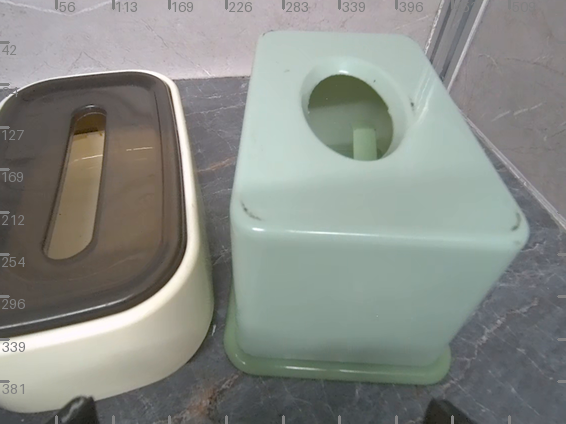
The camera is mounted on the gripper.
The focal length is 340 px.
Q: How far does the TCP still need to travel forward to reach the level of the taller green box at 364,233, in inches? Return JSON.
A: {"value_in": 1.6}
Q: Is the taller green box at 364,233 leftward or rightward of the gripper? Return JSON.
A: {"value": "right"}
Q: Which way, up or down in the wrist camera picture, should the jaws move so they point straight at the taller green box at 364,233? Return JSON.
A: {"value": "up"}
